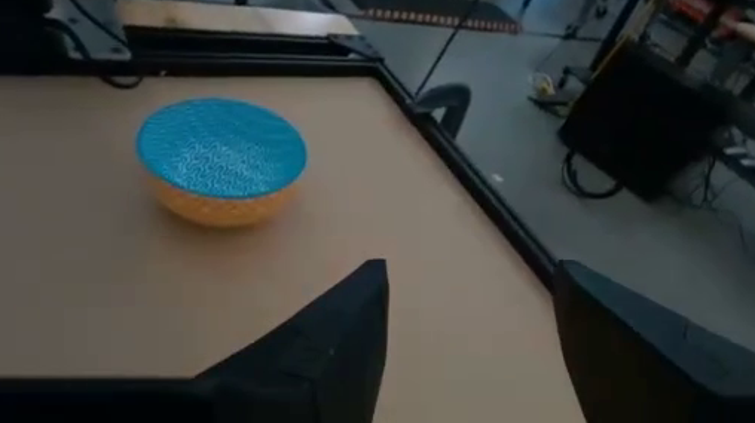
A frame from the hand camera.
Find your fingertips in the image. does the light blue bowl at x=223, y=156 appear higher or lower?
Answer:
higher
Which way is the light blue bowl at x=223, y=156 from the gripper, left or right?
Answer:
left
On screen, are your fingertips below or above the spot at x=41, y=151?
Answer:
below
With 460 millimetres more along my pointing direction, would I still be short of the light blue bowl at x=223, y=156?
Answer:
no
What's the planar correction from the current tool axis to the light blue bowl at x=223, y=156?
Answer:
179 millimetres to the left / 54 millimetres down
